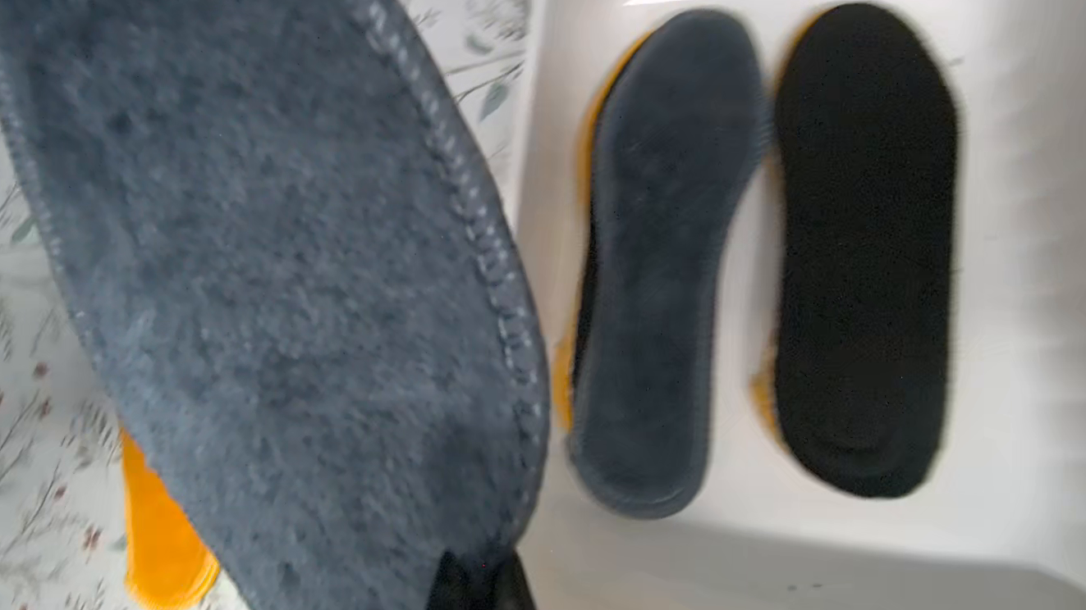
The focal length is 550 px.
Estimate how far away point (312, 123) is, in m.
0.076
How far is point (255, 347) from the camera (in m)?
0.101
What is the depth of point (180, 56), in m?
0.082
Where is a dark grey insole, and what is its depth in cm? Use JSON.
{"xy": [684, 114], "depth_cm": 29.5}
